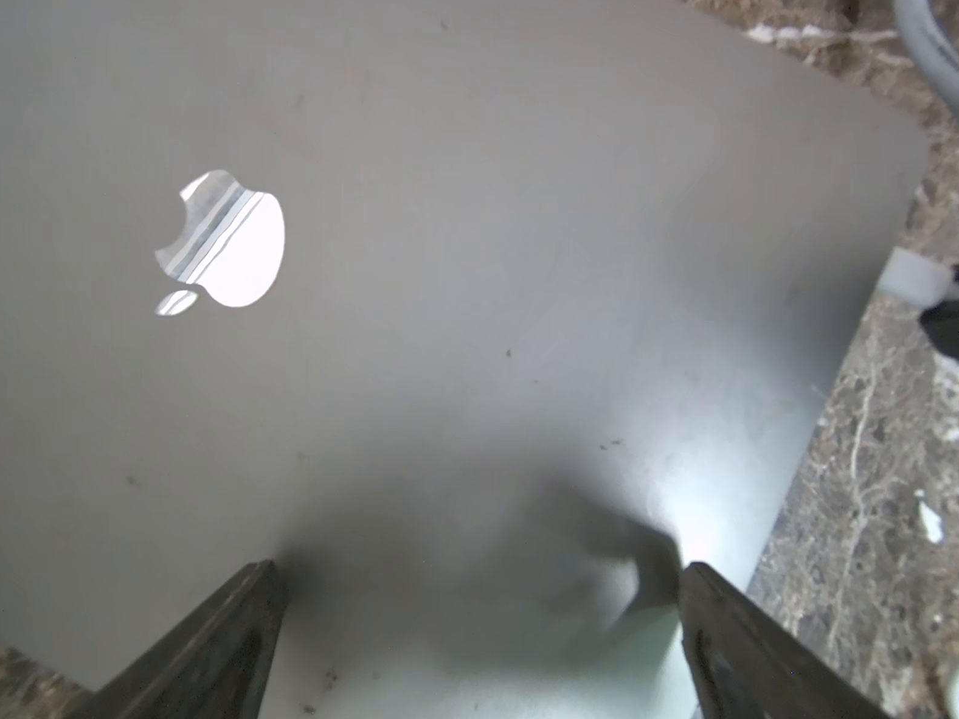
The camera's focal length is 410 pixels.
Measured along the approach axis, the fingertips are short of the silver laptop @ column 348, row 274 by 4.3 cm.
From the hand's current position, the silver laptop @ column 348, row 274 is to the left.
